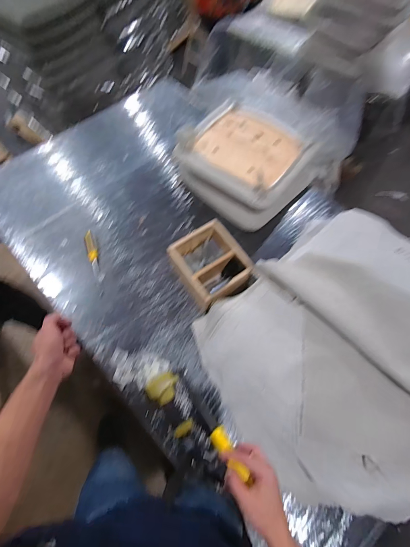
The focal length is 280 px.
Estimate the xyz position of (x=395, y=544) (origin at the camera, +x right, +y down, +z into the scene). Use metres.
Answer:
(0.903, 1.286, 1.332)

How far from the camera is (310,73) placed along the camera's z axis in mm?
1740

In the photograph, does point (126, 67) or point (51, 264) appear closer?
point (51, 264)

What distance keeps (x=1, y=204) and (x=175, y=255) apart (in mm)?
767

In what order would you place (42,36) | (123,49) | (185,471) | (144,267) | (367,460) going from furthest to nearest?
(123,49) → (42,36) → (144,267) → (185,471) → (367,460)

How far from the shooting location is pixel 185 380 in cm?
84.5

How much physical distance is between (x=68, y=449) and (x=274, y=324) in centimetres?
108.6

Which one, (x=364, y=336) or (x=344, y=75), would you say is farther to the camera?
(x=344, y=75)

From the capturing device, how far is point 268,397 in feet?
2.351

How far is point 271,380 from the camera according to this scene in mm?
715

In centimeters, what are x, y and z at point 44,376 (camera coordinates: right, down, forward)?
(-25.3, 16.2, 44.3)

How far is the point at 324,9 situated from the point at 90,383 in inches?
92.38

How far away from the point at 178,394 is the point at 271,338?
33.2cm

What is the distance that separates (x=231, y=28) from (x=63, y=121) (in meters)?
1.291

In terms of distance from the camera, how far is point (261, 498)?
0.428 metres

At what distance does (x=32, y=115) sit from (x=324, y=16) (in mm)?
1925

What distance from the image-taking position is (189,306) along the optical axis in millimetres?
945

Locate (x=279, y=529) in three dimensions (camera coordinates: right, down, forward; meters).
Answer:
(0.108, 0.370, 0.406)

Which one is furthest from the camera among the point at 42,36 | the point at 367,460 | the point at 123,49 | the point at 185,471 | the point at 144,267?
the point at 123,49

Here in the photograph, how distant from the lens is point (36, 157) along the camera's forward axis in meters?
1.224

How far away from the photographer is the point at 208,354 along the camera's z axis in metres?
0.834

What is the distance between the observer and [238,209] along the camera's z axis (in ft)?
3.350

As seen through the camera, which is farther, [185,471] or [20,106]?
[20,106]
